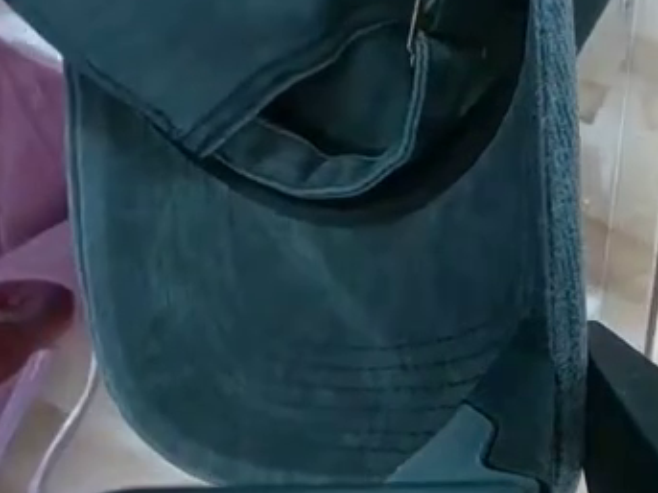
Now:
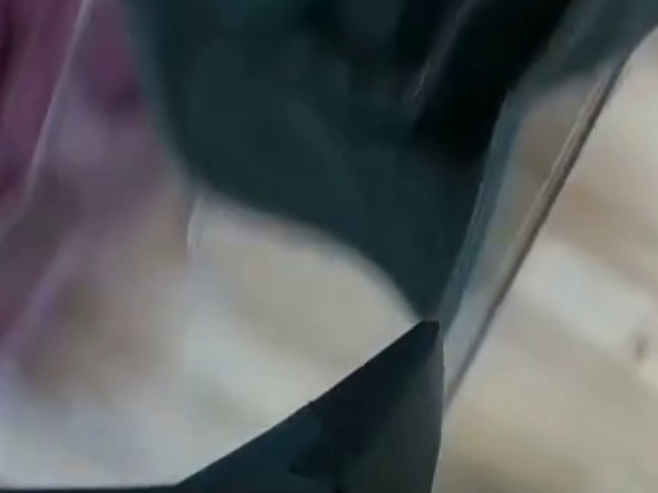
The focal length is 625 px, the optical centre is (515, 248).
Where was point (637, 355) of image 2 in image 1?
hidden
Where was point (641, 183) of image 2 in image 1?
[638, 203]
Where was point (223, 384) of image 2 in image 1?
out of view
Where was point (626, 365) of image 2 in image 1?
hidden
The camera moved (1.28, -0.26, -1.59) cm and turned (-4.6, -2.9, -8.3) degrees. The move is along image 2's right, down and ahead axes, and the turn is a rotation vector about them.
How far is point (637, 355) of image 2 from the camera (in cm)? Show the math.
Match in image 1: hidden, so can't triangulate
Depth ≈ 28.1 cm
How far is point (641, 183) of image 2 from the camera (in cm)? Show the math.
Match in image 1: (638, 203)
Lens distortion: small
With the camera's turn undone = (638, 203) rotated by (4.6, 2.9, 8.3) degrees = (681, 172)
Shift in x = 681 - 641 = 40 px
Pixels from centre = 681 - 515 = 166 px
Depth = (focal length × move right - pixels from centre × move ahead) / shift = (625 × 1.28 - 166 × (-1.59)) / 40 = (800 - (-263.94)) / 40 = 1063.94 / 40 = 26.6 cm
